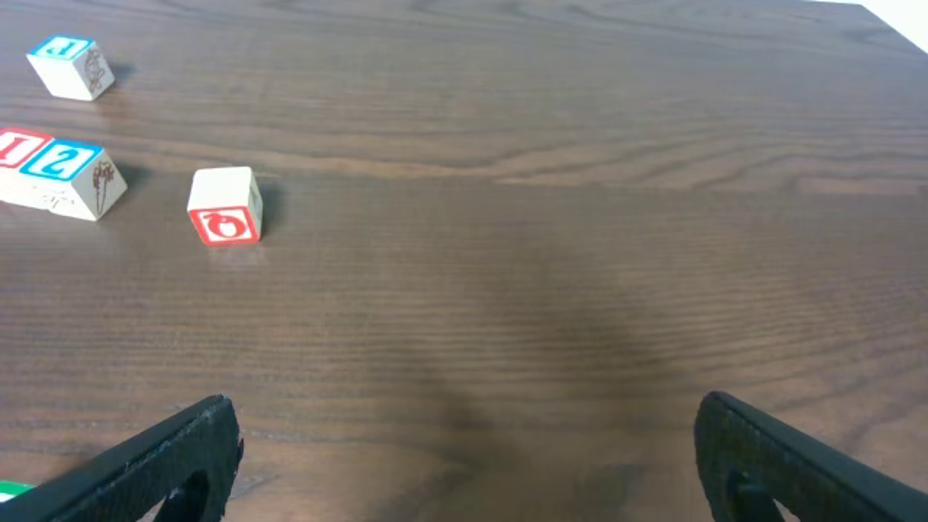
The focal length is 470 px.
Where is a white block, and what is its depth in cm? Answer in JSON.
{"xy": [68, 63], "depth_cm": 30.9}
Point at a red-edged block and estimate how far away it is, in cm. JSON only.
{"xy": [23, 142], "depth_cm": 25.7}
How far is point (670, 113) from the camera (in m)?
0.385
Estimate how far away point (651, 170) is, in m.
0.336
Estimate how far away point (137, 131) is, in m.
0.315
